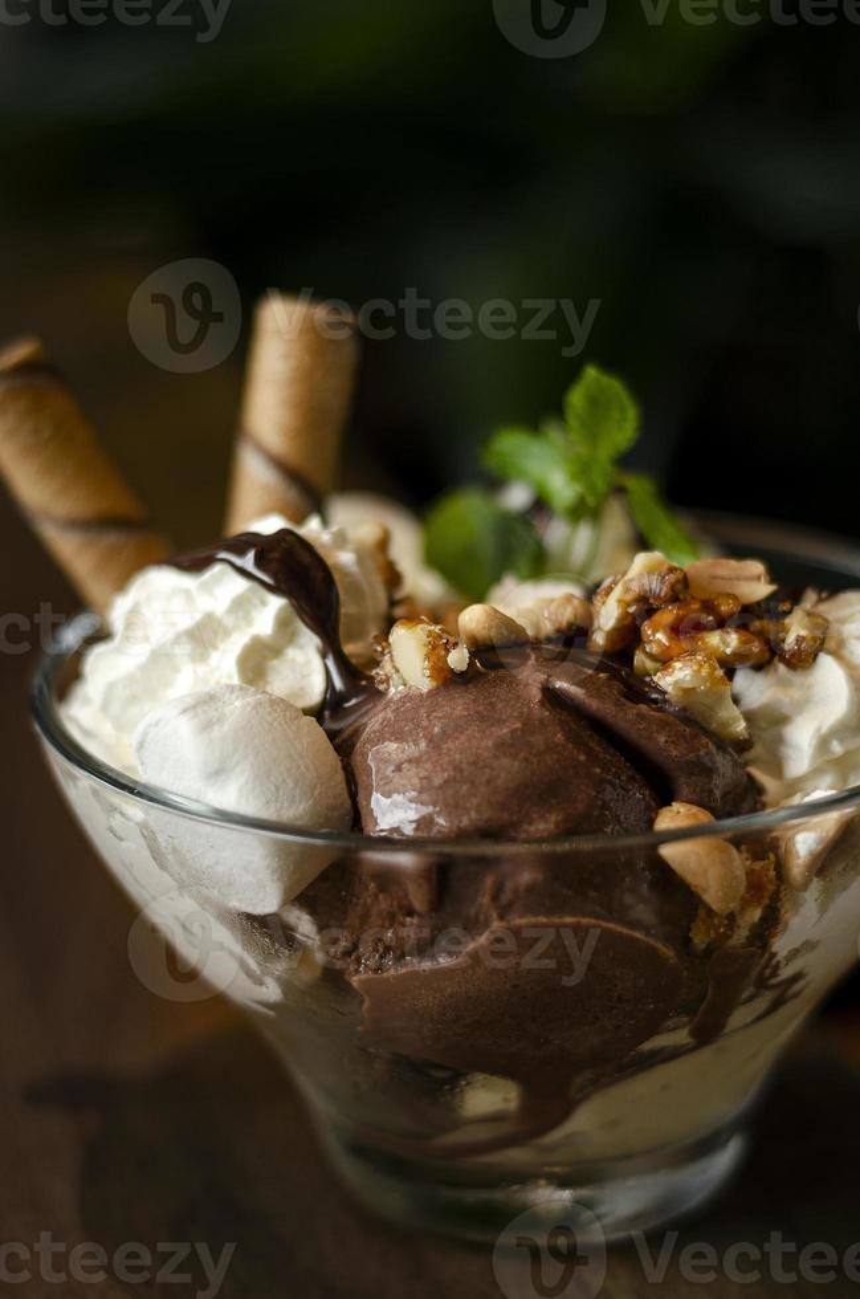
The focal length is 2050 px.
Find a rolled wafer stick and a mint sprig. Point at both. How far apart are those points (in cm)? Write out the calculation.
Rolled wafer stick: at (293, 408), depth ≈ 34.2 cm
Mint sprig: at (558, 485), depth ≈ 33.5 cm
Gap in the image plane ≈ 4.6 cm
Depth gap = 34.2 − 33.5 = 0.7 cm
Straight-line distance = √(gap in the image plane² + depth gap²) = √(4.6² + 0.7²) = 4.7 cm
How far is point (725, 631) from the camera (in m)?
0.28
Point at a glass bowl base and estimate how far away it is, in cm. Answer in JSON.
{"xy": [542, 1200], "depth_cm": 29.9}
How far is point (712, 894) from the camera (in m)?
0.26
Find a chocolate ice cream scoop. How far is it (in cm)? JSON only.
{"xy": [537, 756], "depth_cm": 26.4}
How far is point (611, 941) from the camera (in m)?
0.26
